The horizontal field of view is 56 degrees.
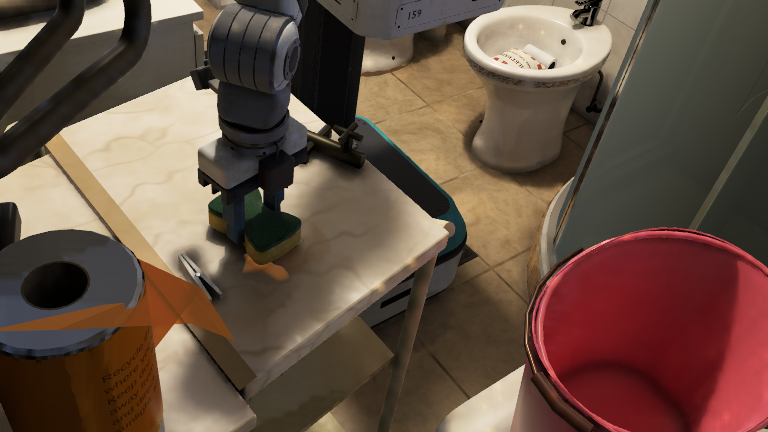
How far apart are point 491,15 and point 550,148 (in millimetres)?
448

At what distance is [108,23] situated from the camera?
1.11 meters

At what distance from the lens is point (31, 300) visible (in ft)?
1.63

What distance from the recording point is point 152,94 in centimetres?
100.0

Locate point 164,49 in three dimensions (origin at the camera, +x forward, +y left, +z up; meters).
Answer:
(1.176, 0.354, 0.269)

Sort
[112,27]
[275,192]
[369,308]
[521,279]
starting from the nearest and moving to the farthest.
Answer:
[275,192], [112,27], [369,308], [521,279]

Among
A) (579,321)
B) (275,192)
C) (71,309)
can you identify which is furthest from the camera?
(579,321)

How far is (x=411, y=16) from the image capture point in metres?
1.22

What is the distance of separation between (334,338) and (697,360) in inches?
19.65

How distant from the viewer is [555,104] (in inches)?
82.91

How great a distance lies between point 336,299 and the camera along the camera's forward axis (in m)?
0.79

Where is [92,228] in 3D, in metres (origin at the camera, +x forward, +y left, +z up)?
(0.817, 0.327, -0.014)

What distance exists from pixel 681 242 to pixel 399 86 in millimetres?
1676

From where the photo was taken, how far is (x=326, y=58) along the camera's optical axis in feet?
5.06

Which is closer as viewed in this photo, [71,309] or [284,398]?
[71,309]

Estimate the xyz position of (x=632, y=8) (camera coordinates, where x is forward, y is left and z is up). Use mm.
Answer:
(2199, -750, 626)

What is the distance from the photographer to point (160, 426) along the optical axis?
1.986ft

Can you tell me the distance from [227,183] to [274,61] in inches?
5.49

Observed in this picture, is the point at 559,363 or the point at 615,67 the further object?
the point at 615,67

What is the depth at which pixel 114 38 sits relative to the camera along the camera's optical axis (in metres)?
1.11

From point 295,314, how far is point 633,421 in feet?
1.68

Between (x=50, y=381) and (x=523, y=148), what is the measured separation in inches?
73.35
